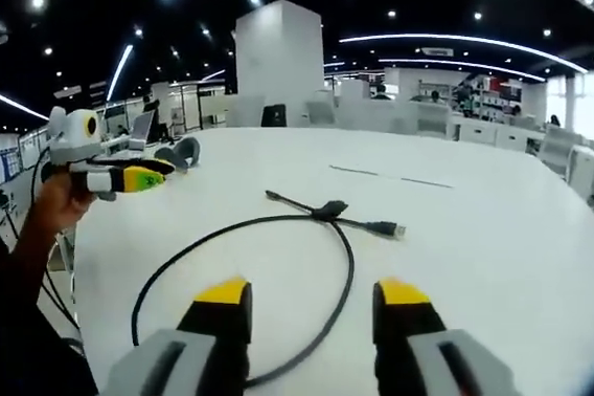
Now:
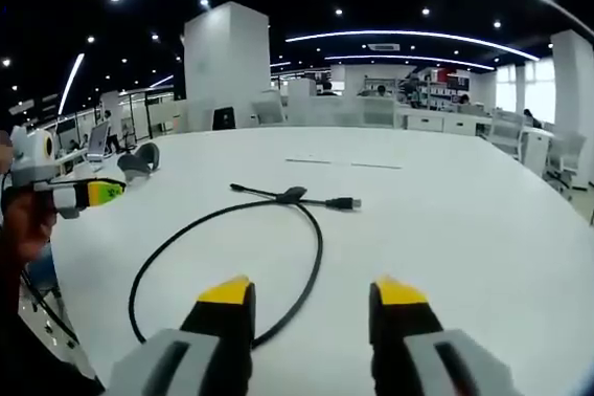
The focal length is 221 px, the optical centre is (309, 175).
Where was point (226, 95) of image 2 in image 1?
[278, 93]
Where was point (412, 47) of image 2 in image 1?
[465, 53]
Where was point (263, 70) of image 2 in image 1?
[316, 69]
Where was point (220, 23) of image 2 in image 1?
[272, 20]
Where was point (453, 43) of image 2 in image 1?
[504, 50]
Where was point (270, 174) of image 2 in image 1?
[310, 182]
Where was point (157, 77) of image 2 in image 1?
[209, 70]
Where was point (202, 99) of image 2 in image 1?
[253, 94]
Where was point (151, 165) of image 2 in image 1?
[189, 159]
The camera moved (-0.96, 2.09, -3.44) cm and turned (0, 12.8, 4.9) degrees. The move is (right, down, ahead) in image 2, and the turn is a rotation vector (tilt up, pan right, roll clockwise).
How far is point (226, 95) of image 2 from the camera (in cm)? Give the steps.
Match in image 1: (278, 93)
Lens distortion: too large to triangulate
Estimated depth ≈ 268.8 cm
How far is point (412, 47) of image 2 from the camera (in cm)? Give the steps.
Match in image 1: (465, 53)
Lens distortion: too large to triangulate
Estimated depth ≈ 488.6 cm
